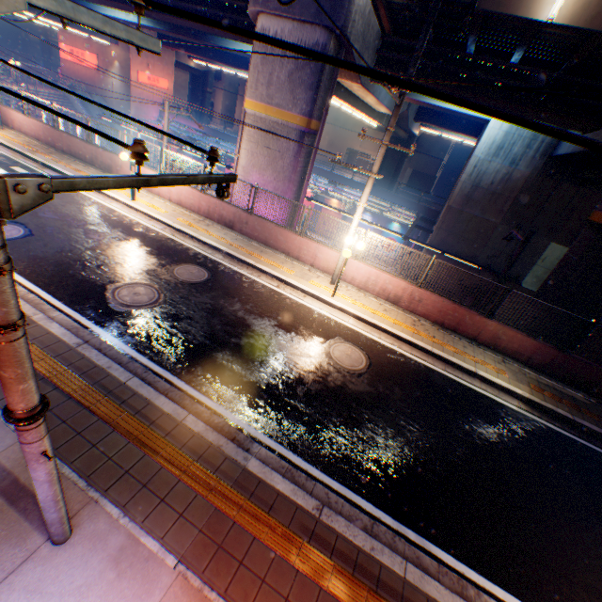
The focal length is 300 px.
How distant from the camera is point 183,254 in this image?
11.0 m

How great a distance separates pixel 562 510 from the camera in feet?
20.2

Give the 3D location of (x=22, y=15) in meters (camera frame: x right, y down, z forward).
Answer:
(-33.39, -34.17, 36.03)

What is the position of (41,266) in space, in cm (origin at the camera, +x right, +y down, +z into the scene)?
(-704, -93, 818)

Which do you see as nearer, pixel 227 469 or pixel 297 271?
pixel 227 469

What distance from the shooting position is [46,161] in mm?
14672

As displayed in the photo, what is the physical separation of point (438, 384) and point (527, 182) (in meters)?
15.6

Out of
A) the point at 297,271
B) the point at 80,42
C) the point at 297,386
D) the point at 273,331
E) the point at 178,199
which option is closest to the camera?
the point at 297,386

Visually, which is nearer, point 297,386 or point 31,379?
point 31,379

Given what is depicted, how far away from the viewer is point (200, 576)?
3.70 metres

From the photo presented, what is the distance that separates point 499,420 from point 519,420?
757mm

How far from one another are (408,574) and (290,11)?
52.3ft

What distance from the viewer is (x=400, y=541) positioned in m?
4.83

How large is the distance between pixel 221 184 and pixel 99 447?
4339mm

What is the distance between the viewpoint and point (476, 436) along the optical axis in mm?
7258

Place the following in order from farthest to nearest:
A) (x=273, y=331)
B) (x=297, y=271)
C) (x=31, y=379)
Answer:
(x=297, y=271) → (x=273, y=331) → (x=31, y=379)

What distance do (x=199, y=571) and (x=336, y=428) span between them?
336cm

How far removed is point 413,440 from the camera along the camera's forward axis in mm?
6637

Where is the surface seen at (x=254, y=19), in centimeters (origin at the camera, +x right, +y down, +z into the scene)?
(-185, -1120, 1197)

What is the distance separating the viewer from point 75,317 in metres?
6.97

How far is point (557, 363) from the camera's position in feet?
32.8

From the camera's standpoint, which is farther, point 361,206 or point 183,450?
point 361,206

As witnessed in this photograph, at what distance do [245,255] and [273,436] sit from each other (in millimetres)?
7661
